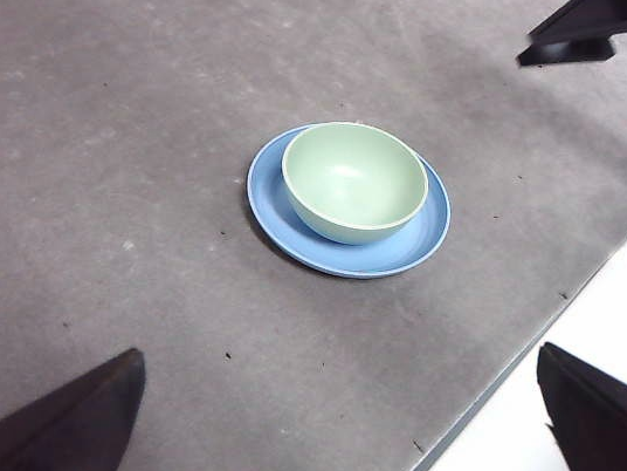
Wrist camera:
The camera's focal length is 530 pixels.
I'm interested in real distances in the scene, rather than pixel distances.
Going straight from the point at column 91, row 109 to the point at column 271, row 463 covers 40.1 cm.
Going straight from the point at column 421, row 320 to the point at column 163, row 214 covers 25.1 cm.
Going straight from the point at column 434, row 181 to the point at column 565, row 172 covers 19.2 cm.
When the point at column 421, row 320 and the point at column 205, row 102 are compared by distance to the camera, the closer is the point at column 421, row 320.
